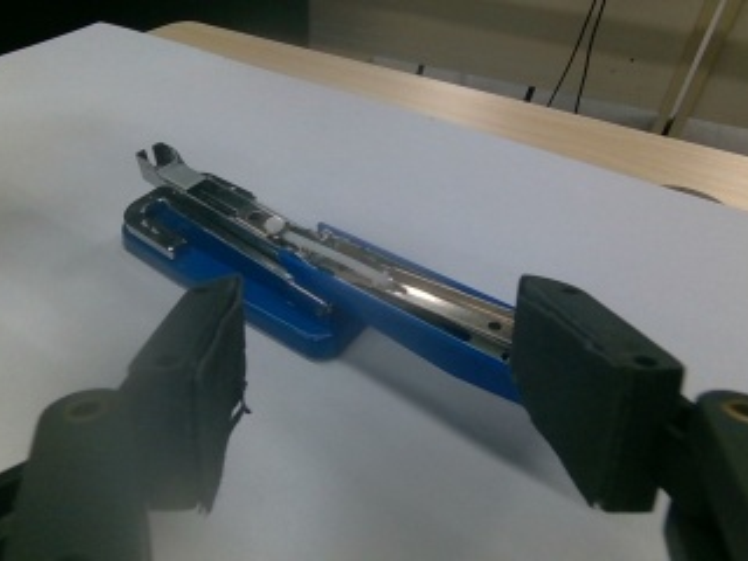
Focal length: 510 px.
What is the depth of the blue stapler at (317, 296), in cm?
19.3
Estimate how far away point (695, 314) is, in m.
0.200
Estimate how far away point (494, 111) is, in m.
0.383
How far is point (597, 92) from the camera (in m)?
1.251
